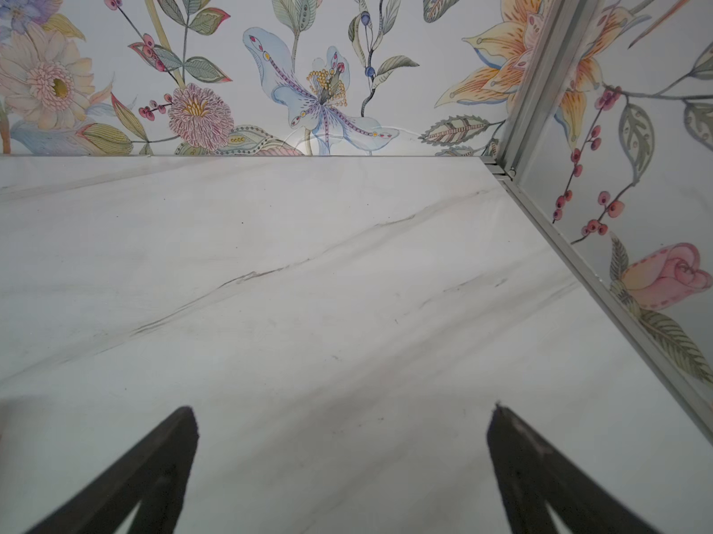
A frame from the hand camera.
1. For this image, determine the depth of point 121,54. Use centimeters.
about 36.1 centimeters
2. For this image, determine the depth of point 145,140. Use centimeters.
about 42.5 centimeters
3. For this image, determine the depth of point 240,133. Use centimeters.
about 43.6 centimeters
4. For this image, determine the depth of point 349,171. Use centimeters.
about 38.9 centimeters
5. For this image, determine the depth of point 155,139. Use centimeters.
about 42.6 centimeters
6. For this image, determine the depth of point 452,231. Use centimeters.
about 31.3 centimeters
